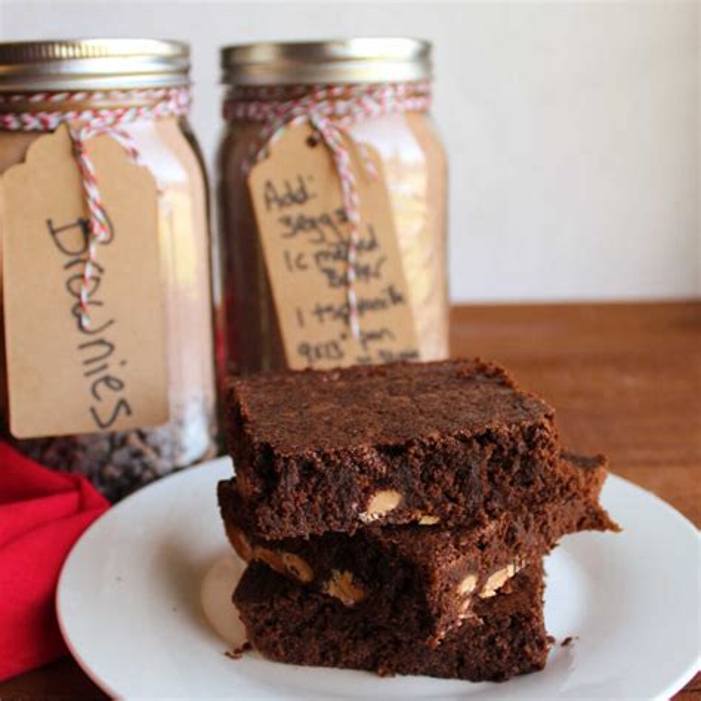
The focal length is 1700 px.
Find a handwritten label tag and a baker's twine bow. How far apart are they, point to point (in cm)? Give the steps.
Handwritten label tag: at (323, 258), depth ~ 66.3 cm
Baker's twine bow: at (332, 133), depth ~ 64.8 cm
Offset in the image plane ~ 4.7 cm
Depth offset = 66.3 - 64.8 = 1.5 cm
Distance = sqrt(offset in the image plane**2 + depth offset**2) = sqrt(4.7**2 + 1.5**2) = 4.9 cm
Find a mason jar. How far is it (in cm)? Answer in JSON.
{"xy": [374, 129], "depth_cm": 65.3}
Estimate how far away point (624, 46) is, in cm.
85.8
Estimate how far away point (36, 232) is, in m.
0.602
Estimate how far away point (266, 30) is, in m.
0.843
